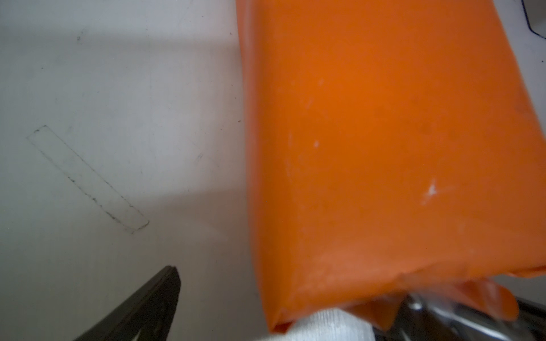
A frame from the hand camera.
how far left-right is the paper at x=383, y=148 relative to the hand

right: 45mm

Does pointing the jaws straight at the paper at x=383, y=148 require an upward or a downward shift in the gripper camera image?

up

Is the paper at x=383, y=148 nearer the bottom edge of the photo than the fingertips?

no

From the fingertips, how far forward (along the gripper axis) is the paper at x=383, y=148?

11mm

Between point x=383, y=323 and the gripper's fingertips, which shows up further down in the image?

point x=383, y=323

